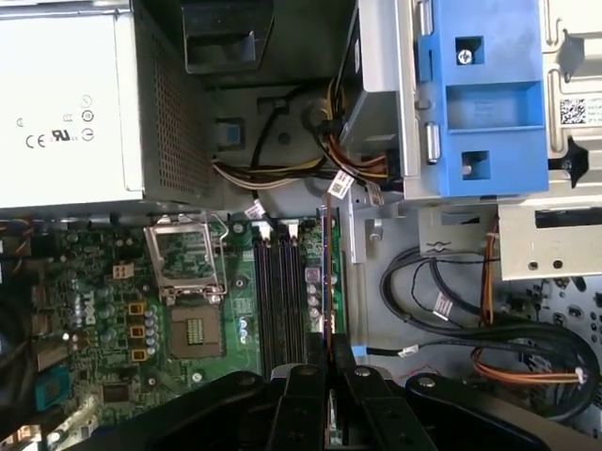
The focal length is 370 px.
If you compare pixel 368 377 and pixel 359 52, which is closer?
pixel 368 377

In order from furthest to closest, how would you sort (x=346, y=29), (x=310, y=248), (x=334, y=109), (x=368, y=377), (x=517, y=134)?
(x=310, y=248), (x=334, y=109), (x=346, y=29), (x=517, y=134), (x=368, y=377)

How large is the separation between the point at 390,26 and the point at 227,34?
0.216ft

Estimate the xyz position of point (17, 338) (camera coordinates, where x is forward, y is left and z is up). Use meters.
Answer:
(0.233, 0.181, -0.069)

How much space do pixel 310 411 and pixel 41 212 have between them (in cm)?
18.3

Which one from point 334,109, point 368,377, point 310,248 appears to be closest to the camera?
point 368,377

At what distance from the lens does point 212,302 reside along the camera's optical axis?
29.2cm

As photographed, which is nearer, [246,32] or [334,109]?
[246,32]

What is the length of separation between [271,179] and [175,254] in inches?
3.76

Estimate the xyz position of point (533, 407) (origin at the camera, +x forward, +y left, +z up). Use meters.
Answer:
(0.287, -0.181, -0.139)

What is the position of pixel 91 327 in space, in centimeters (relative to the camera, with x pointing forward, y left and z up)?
(29.3, 16.7, -7.8)

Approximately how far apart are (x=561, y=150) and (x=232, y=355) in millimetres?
253

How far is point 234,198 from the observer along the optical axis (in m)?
0.30

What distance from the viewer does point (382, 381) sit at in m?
0.11

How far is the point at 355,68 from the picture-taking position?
0.548 feet

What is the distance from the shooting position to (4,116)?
0.15 metres

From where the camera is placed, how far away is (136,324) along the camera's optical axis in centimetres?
29.0

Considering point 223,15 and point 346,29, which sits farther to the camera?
point 346,29

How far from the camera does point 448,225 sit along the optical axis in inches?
9.83

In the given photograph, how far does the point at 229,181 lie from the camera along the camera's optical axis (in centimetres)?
30.0

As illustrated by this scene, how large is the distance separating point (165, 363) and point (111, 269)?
86 millimetres

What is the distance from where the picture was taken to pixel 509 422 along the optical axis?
0.09 meters

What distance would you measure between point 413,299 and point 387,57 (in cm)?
21.2
